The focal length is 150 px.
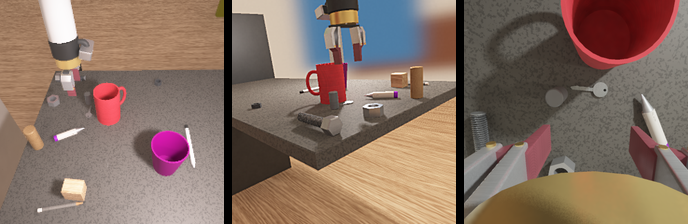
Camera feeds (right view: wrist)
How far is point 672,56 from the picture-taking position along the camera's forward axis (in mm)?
197

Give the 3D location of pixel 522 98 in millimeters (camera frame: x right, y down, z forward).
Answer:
(-81, -21, 230)

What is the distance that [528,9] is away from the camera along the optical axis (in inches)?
7.83

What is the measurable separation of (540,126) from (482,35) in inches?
5.87

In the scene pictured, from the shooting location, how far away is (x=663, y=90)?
209 mm

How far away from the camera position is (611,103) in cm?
22.0

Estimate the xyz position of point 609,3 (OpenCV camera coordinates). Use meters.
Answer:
(0.040, -0.127, 0.171)

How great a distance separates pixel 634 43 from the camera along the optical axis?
170 mm

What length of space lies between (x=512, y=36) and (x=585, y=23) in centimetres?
10.1

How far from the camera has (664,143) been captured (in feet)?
0.689

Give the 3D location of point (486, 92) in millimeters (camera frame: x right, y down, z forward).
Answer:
(-134, -29, 232)

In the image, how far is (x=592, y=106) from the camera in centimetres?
22.4

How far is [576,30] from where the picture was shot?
178 mm

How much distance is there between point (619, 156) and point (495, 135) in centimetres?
20.5

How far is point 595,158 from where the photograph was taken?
245 mm
